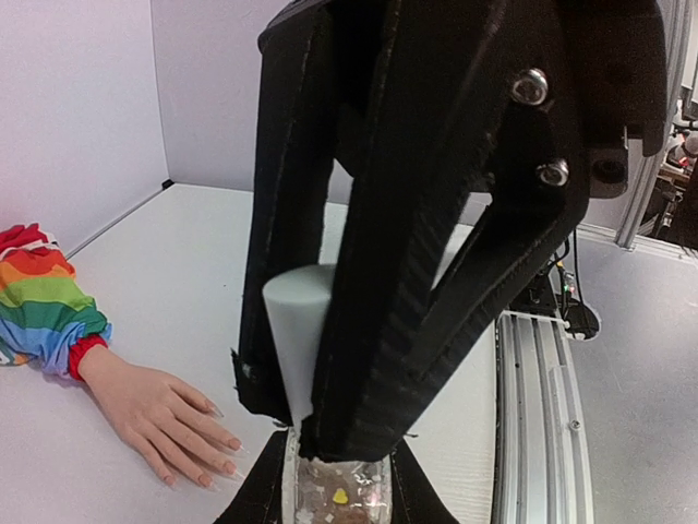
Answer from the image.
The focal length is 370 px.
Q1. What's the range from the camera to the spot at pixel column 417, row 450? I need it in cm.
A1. 30.6 centimetres

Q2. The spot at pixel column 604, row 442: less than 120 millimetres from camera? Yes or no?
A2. no

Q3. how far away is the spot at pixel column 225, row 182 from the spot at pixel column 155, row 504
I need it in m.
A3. 0.707 metres

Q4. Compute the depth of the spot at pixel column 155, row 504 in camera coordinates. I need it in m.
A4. 0.245 metres

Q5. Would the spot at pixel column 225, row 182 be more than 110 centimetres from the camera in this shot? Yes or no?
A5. no

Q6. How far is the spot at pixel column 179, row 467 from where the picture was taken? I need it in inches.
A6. 10.6 inches

